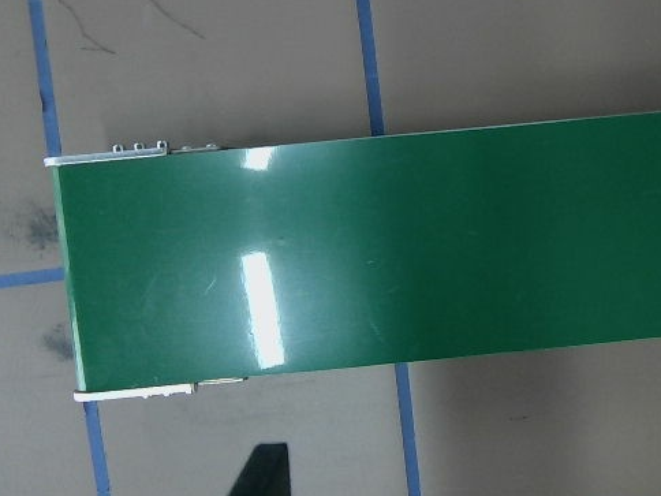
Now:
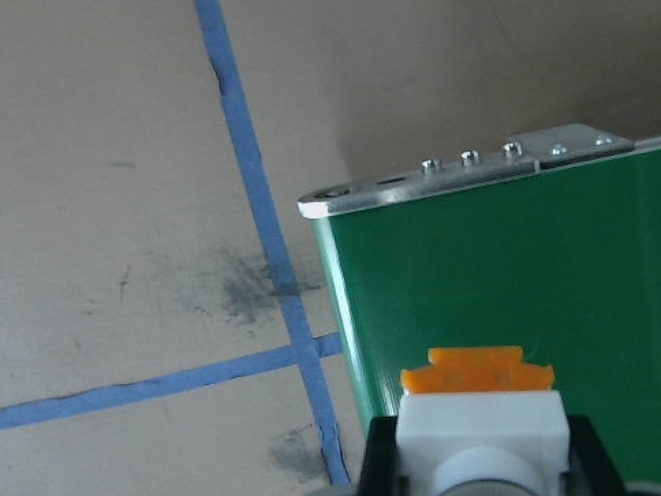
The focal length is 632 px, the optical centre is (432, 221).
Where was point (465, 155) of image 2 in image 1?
[135, 144]
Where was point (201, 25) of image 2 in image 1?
[38, 72]
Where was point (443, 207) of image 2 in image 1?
[115, 168]
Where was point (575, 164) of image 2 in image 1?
[187, 153]
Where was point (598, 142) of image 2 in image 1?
[208, 145]
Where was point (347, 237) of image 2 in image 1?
[64, 178]
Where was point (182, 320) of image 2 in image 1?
[1, 242]
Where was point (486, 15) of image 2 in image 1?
[197, 83]
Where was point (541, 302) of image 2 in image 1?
[166, 227]
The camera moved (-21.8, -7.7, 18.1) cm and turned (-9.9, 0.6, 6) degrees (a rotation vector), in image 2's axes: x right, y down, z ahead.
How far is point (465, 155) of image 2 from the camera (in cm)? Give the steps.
In image 1: (135, 144)
Lens distortion: small
Without the rotation = (135, 144) rotated by (9.9, -0.6, -6) degrees = (104, 63)
Shift in x = 104 - 465 = -361 px
Pixels from centre = 104 - 432 = -328 px
Depth = (focal length * move right - pixels from centre * move ahead) / shift = (632 * (-21.8) - (-328) * 18.1) / (-361) = (-13777.6 - (-5936.8)) / (-361) = -7840.8 / (-361) = 21.7 cm
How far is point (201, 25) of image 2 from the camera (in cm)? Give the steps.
In image 1: (38, 72)
Lens distortion: small
Without the rotation = (38, 72) rotated by (9.9, -0.6, -6) degrees = (-13, -4)
Shift in x = -13 - 201 = -214 px
Pixels from centre = -13 - 432 = -445 px
Depth = (focal length * move right - pixels from centre * move ahead) / shift = (632 * (-21.8) - (-445) * 18.1) / (-214) = (-13777.6 - (-8054.5)) / (-214) = -5723.1 / (-214) = 26.7 cm
